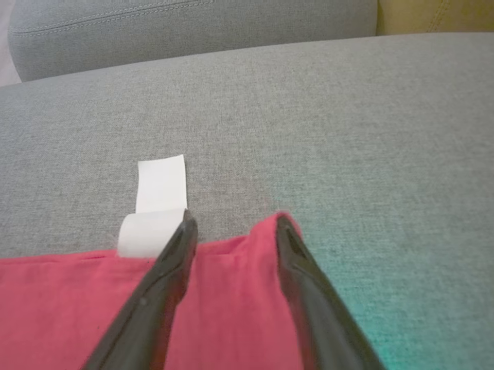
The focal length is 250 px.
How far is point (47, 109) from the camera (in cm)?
17.9
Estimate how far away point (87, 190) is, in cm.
13.4
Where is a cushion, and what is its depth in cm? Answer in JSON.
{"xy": [72, 36], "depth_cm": 32.9}
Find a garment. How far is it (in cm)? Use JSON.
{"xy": [15, 314], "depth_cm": 10.1}
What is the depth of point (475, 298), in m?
0.095
